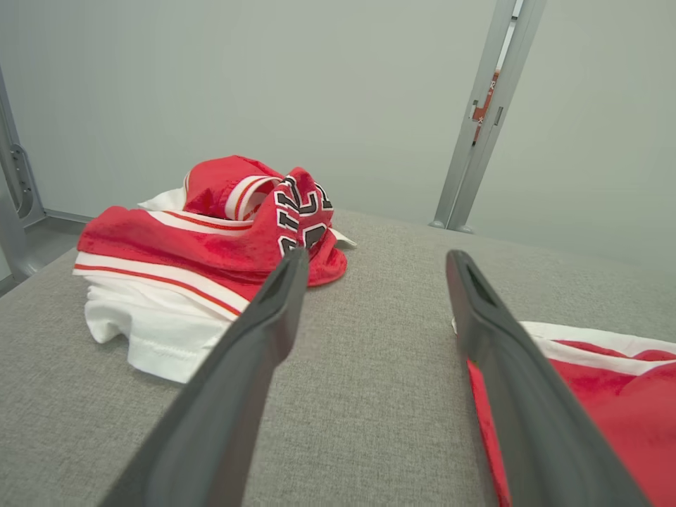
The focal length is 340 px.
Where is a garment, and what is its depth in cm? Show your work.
Pixel: (177, 261)
Edge pixels: (91, 332), (314, 181)
Size in pixels = √((314 - 91)² + (332 - 181)²) = 269 px
Actual size ≈ 18.8 cm
Distance from the camera = focal length · actual size / size in pixels = 340 · 18.8 / 269 = 23.8 cm
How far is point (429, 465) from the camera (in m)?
0.193
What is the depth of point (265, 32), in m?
0.622
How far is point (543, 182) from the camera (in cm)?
71.4
